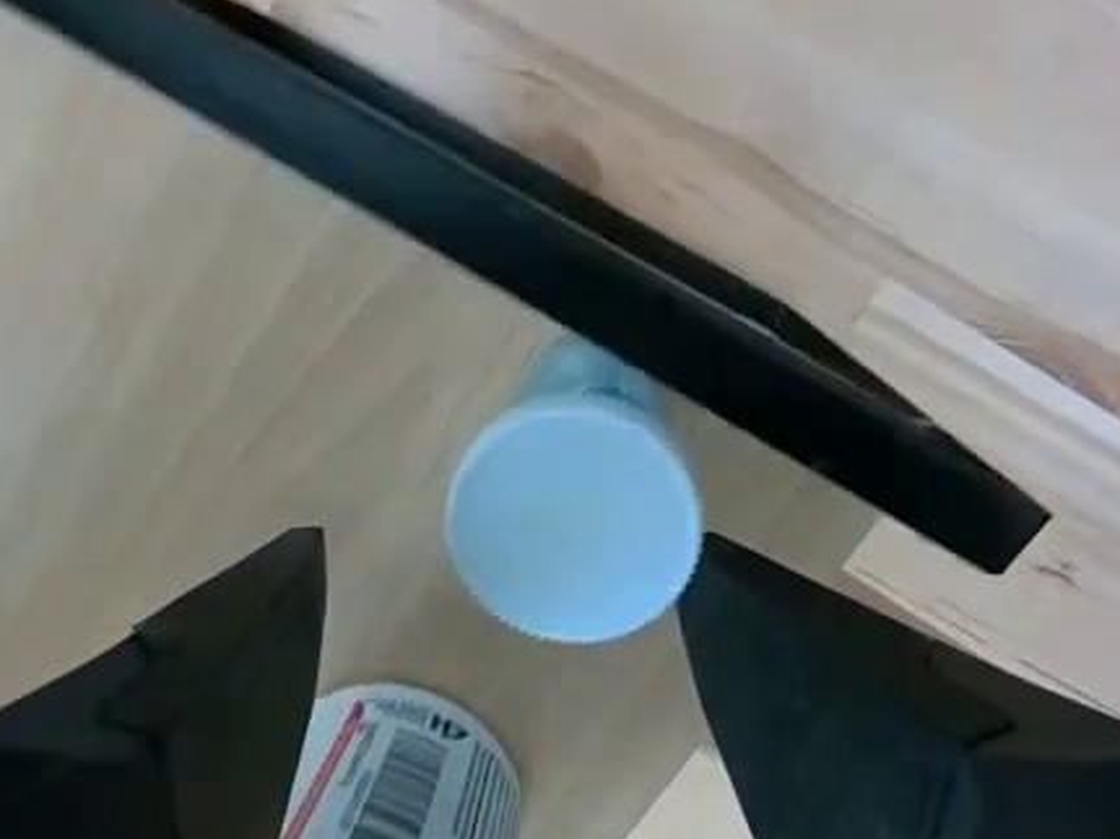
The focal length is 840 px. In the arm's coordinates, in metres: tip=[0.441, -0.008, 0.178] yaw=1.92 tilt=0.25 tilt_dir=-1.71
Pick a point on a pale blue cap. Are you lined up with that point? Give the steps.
Pale blue cap: pixel (572, 518)
Spot straight below the gripper: (597, 358)
Offset right in the image ≈ 0.008 m (measured parallel to the ground, though from here the point appears left of the landing spot)
Offset up in the image ≈ 0.014 m (measured parallel to the ground, though from here the point appears below the landing spot)
Image right, in the arm's axes = (cos(yaw), sin(yaw)) = (cos(1.92), sin(1.92)) = (-0.342, 0.940)
Image up, in the arm's axes = (-sin(yaw), cos(yaw)) = (-0.940, -0.342)
Move = offset right × image right + offset up × image up = 0.008 × (-0.342, 0.940) + 0.014 × (-0.940, -0.342) = (-0.016, 0.003) m
New position = tip + move = (0.441, -0.008) + (-0.016, 0.003) = (0.425, -0.005) m
Distance to move = √((-0.016)² + 0.003²) = 0.016 m
Lined up (within 0.02 m)? 0.016 < 0.02, so yes
